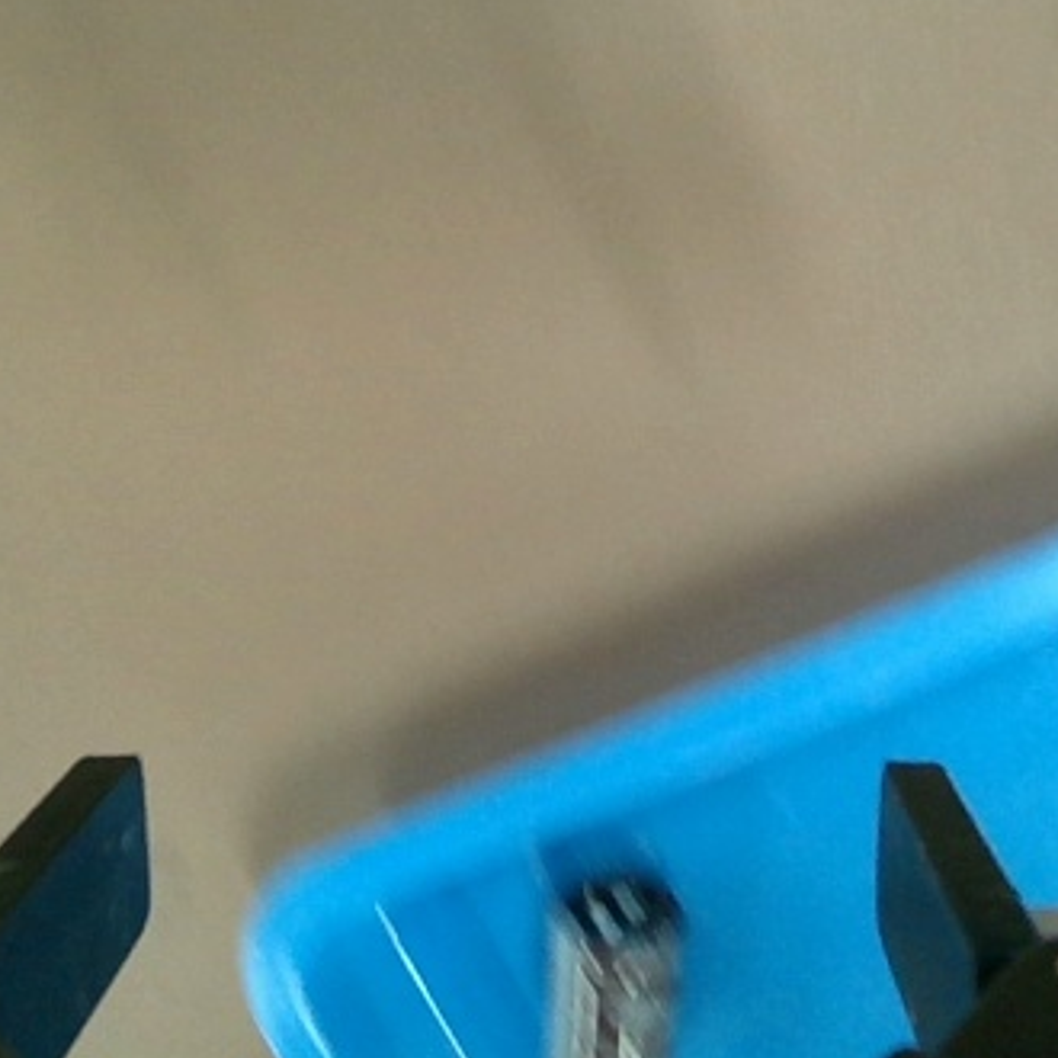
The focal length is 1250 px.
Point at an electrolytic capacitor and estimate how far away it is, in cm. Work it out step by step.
Location: (613, 924)
Endpoints: (549, 995), (678, 995)
Size in the image = 678 - 549 = 129 px
Actual size ≈ 3.0 cm
Depth = focal length * actual size / size in the image = 1250 * 3.0 / 129 = 29.1 cm
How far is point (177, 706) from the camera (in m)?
0.314
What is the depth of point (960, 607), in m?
0.238
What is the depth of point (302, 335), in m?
0.290
